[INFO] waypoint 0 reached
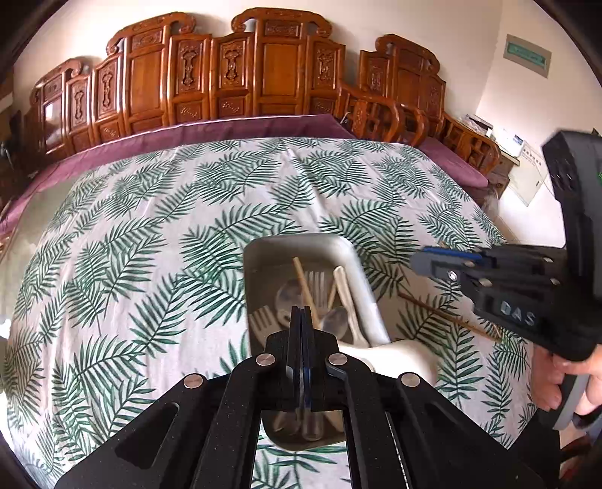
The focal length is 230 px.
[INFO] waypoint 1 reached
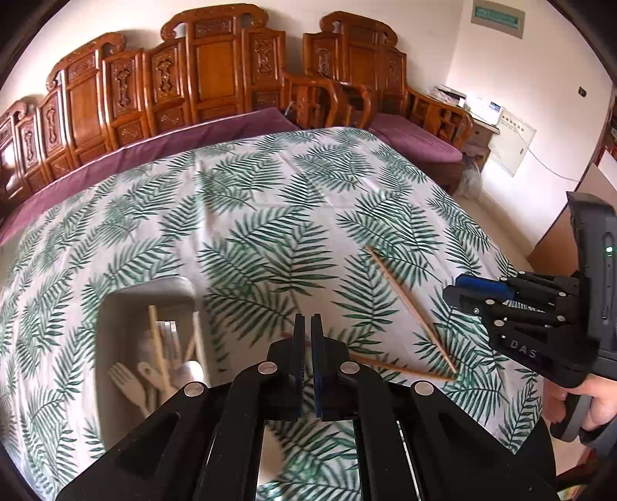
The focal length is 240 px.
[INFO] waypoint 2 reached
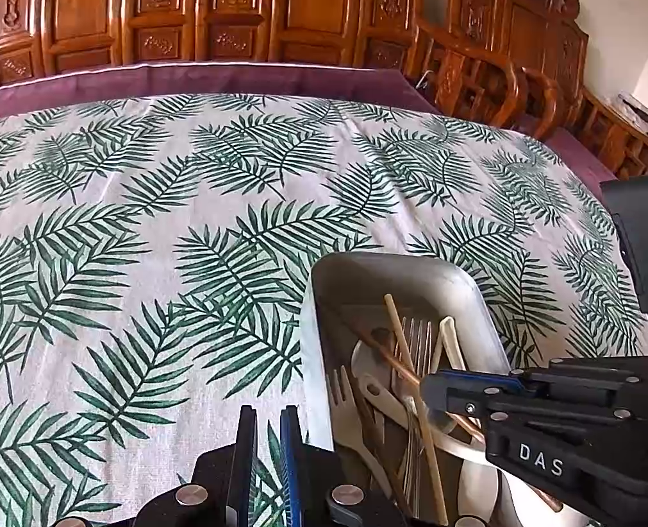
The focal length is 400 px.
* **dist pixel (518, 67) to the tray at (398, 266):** 0.748 meters.
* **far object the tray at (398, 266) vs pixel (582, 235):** Pixel (582, 235).
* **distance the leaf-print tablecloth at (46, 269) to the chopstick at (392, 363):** 0.276 meters.
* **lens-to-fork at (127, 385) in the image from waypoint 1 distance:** 0.162 meters.
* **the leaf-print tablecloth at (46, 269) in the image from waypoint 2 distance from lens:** 0.262 meters.
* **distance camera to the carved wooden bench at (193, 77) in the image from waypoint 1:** 0.752 meters.
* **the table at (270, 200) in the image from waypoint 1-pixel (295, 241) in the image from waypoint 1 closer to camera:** Pixel (295, 241) in the image from waypoint 1.
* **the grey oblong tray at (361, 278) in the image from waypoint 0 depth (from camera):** 0.235 meters.
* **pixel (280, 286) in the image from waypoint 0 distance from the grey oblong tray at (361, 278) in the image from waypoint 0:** 0.089 meters.
